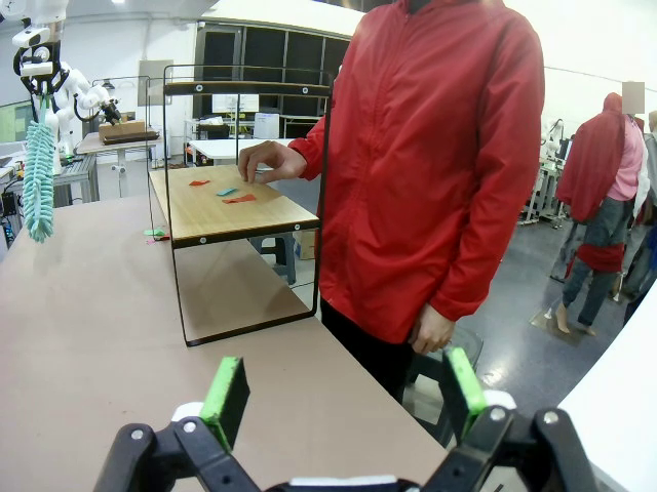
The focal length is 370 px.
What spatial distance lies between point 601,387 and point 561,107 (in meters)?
5.784

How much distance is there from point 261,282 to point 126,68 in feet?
20.342

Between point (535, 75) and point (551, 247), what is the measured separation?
11.849ft

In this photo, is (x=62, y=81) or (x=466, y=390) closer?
(x=466, y=390)

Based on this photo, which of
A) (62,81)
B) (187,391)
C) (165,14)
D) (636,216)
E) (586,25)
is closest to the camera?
(187,391)

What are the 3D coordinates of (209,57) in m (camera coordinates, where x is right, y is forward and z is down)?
(-2.123, 5.671, -3.562)

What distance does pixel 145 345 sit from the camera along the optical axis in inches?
18.49

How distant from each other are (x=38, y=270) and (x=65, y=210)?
1.353ft

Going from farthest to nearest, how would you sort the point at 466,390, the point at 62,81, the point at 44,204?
the point at 62,81
the point at 44,204
the point at 466,390

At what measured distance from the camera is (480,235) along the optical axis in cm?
48.7

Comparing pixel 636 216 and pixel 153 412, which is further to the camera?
pixel 636 216

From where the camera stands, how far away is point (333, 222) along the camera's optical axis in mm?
666

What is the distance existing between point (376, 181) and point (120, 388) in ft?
1.518

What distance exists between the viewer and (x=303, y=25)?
5.708m

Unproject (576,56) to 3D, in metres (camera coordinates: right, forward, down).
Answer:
(3.720, 4.059, -3.026)

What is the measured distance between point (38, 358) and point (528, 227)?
14.785ft

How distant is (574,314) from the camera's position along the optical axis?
2201 mm

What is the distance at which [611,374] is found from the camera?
18.36 inches

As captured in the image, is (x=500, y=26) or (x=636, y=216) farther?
(x=636, y=216)

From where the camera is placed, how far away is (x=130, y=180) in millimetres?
2221

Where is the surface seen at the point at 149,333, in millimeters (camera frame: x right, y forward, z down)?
(-266, 495, 113)

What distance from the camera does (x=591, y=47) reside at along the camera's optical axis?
12.514ft

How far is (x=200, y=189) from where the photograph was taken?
24.28 inches
